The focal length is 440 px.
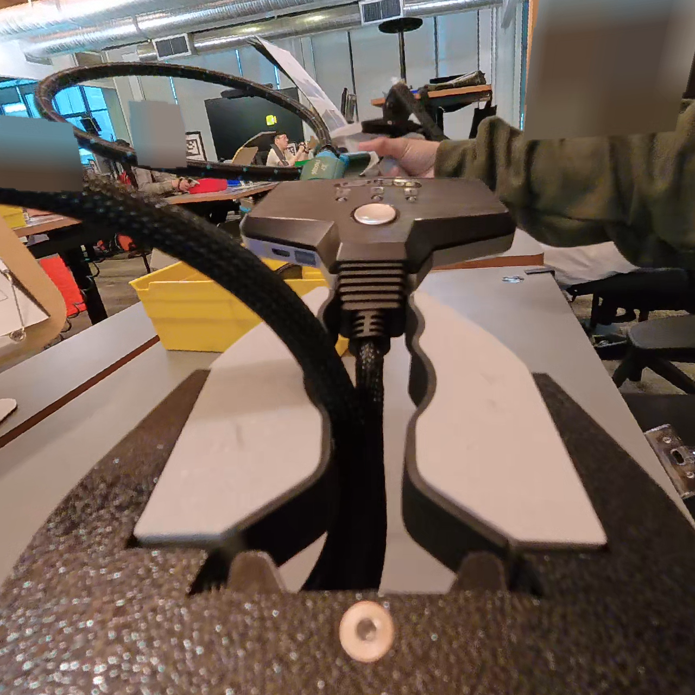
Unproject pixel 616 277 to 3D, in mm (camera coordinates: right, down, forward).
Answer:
(788, -206, 1224)

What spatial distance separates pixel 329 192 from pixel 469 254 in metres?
0.06

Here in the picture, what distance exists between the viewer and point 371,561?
0.317ft

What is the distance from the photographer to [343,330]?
0.423ft

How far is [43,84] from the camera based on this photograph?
22.0 cm

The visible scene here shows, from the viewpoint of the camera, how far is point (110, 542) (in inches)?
2.54

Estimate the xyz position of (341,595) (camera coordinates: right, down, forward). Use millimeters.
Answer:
(0, 29, 53)

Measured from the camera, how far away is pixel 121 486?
0.07 meters

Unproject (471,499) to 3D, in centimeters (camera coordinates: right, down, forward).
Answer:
(1.9, 2.3, 6.8)

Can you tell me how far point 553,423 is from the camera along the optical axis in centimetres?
7.9

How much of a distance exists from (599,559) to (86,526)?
7.3cm

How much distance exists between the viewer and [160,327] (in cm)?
60.0

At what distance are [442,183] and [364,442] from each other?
0.12 metres

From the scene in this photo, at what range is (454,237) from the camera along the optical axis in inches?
5.84

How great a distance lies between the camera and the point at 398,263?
0.442 ft
